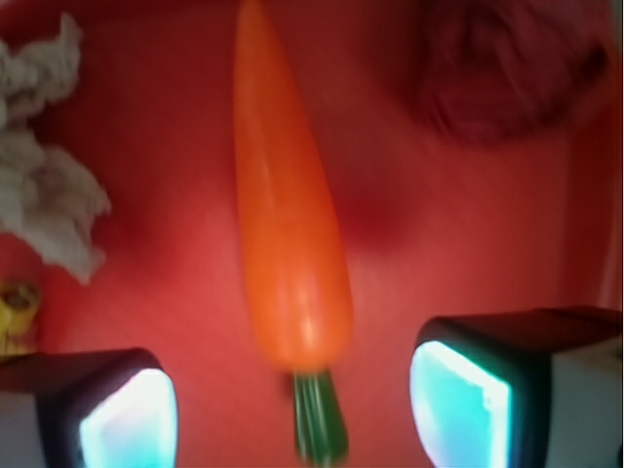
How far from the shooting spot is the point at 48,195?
3.33 inches

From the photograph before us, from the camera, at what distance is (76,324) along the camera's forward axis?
0.351ft

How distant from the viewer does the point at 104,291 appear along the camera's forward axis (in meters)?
0.104

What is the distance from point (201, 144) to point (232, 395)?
3.55 inches

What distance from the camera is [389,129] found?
9.6 cm

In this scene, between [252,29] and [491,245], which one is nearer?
[252,29]

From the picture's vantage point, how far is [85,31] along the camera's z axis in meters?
0.082

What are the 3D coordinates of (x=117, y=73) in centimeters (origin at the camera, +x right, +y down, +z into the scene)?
(-5.0, -4.6, 8.6)

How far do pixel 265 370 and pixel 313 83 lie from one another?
9.8 cm

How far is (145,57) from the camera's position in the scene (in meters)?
0.086

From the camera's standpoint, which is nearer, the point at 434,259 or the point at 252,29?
the point at 252,29

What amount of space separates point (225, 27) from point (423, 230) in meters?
0.085

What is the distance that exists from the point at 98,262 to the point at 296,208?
0.068 m

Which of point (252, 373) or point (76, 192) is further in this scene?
point (252, 373)

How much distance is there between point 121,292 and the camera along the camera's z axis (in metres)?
0.105

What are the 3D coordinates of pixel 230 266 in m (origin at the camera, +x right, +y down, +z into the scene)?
(-0.021, 0.009, 0.105)

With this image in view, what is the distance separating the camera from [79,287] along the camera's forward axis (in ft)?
0.339

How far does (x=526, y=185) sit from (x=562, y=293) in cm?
4.7

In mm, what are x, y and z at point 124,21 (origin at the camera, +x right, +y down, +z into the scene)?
(-47, -60, 83)

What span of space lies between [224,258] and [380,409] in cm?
8.7

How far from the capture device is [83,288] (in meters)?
0.103
